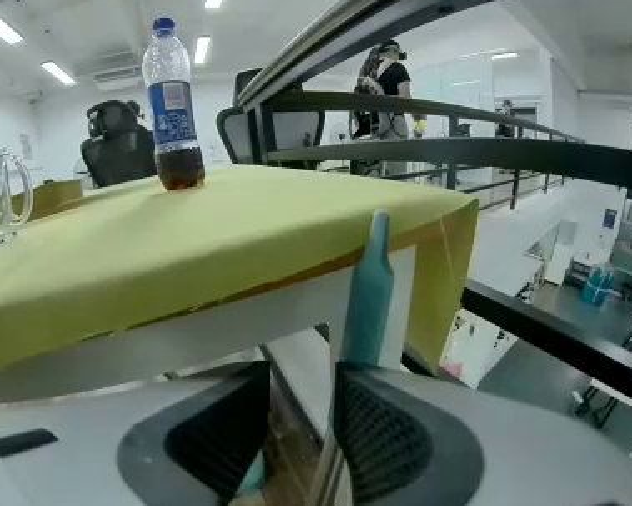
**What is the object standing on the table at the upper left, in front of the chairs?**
It is a plastic bottle with some dark liquid left in the bottom.

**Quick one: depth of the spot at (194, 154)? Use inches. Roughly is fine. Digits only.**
11

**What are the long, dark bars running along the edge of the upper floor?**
A metal railing.

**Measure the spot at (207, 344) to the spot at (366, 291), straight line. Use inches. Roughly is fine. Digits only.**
3

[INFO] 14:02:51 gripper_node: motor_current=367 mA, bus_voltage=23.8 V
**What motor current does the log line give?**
367 mA

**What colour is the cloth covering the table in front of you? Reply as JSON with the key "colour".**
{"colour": "yellow"}

